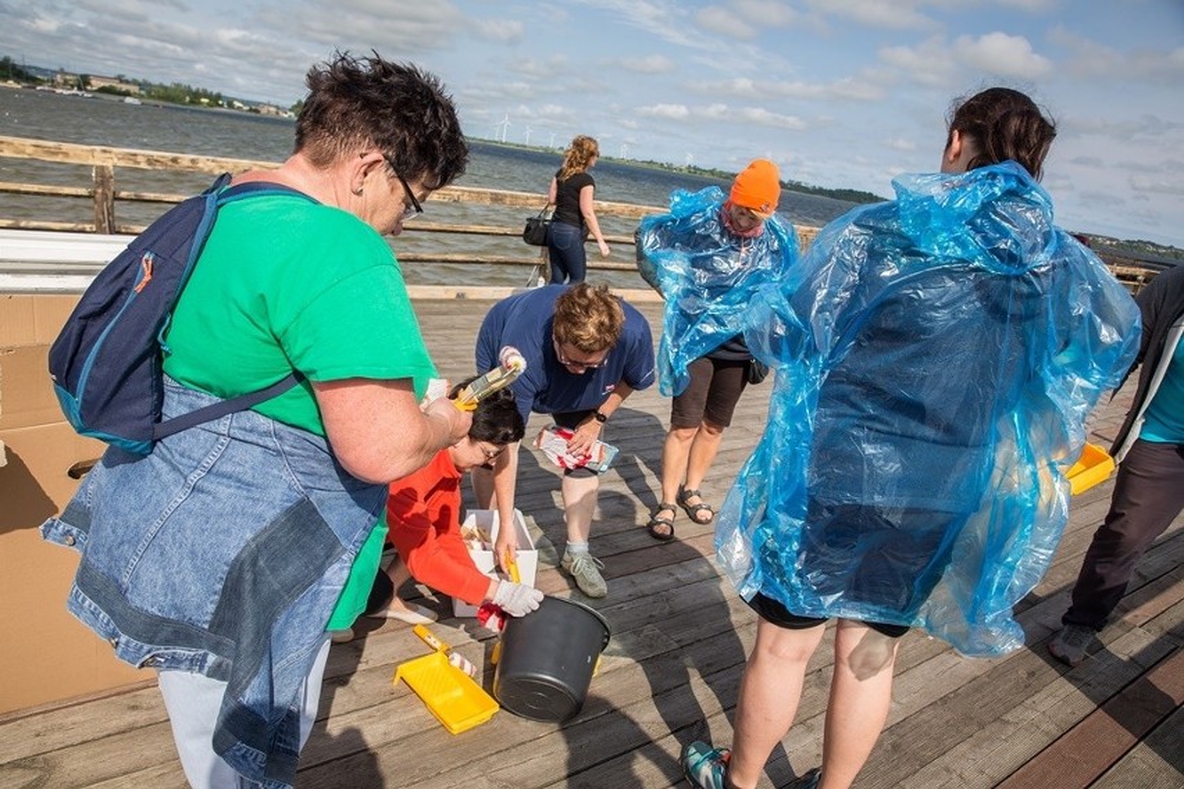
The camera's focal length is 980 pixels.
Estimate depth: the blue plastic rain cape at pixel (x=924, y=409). Estimated at 1.72 metres.
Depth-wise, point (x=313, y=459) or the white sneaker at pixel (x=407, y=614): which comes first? Should be point (x=313, y=459).
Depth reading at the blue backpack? Maybe 1.36 metres.
